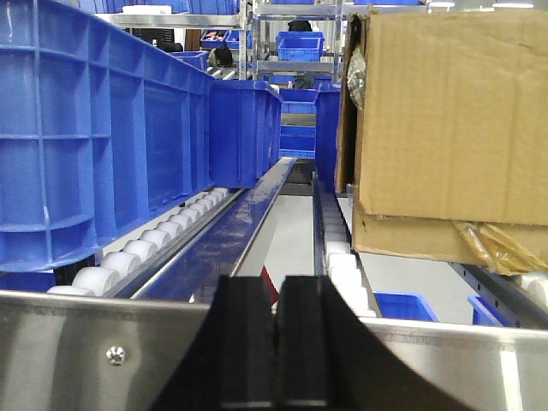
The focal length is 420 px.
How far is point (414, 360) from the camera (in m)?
0.196
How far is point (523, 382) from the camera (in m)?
0.189
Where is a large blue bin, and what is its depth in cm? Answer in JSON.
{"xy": [244, 113], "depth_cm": 65.9}
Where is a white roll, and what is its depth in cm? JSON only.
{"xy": [98, 278], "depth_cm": 28.4}
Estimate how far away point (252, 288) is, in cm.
10.5
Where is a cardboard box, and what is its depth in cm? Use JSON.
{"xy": [443, 145], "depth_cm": 32.3}
